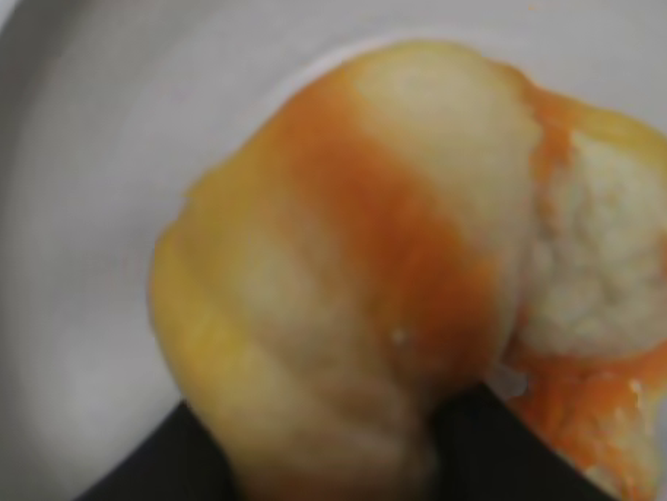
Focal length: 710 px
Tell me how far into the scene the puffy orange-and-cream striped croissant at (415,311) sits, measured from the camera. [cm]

8.0 cm

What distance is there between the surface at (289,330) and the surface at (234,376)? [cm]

0.8 cm

